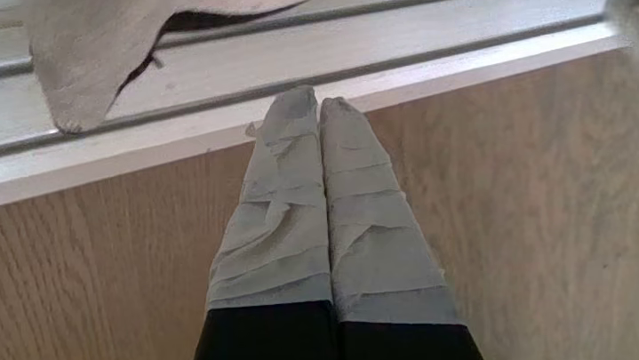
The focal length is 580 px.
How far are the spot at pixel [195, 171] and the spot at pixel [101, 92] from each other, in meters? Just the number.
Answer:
0.223
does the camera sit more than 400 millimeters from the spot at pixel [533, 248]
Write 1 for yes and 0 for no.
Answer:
1
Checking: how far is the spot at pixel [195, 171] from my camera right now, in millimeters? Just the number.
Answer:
426
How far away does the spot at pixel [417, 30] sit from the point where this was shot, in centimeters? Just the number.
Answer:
43.0
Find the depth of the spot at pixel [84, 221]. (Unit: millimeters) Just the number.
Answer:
392
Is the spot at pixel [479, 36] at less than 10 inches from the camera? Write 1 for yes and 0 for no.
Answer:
0
